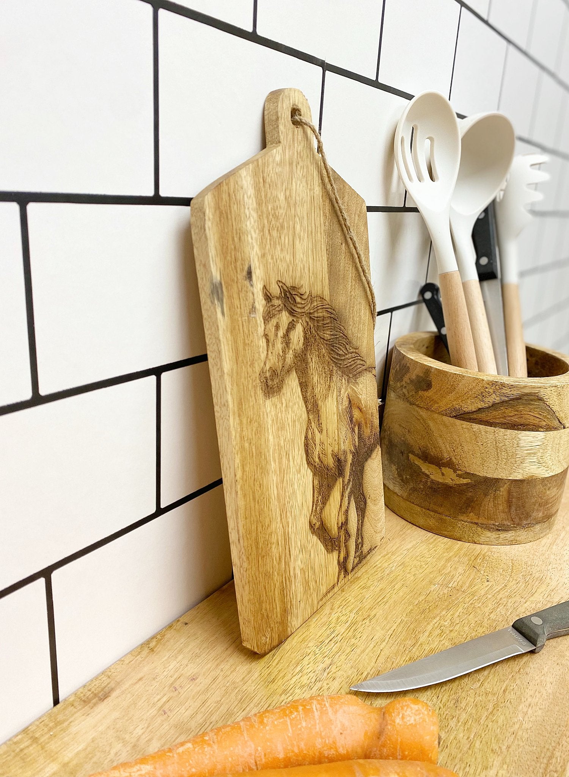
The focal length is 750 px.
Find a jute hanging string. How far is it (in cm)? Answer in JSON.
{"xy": [339, 205], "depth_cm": 51.7}
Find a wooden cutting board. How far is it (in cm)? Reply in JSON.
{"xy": [288, 376], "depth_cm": 48.9}
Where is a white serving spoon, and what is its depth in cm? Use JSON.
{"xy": [434, 201], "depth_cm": 64.1}
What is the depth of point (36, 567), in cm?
42.2
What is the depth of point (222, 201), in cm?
43.6
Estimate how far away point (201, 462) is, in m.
0.511
